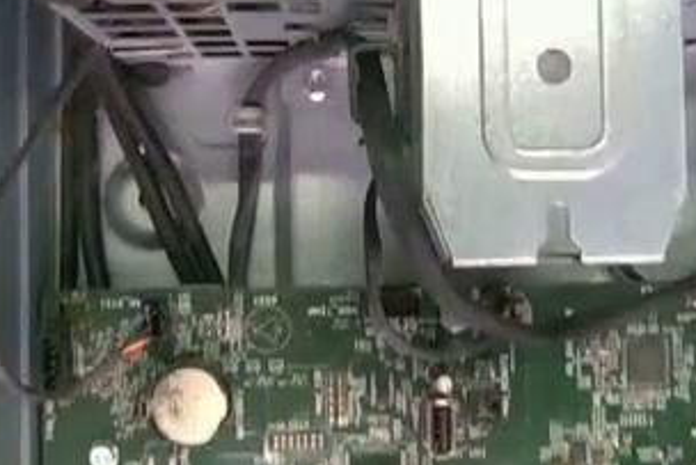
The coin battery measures 21 mm across.
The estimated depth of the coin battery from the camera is 237 mm.
